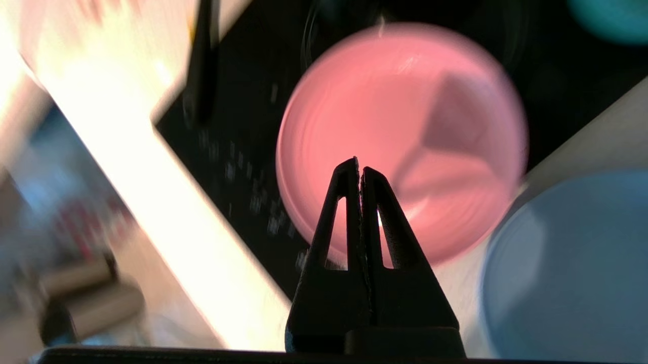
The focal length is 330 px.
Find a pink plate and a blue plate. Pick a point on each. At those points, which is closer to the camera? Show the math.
Pink plate: at (400, 126), depth ≈ 28.7 cm
Blue plate: at (572, 268), depth ≈ 25.6 cm
Compare the depths: 25.6 < 28.7
Closer to the camera: blue plate
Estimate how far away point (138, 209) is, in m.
0.400
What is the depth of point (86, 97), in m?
0.413
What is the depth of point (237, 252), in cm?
36.0
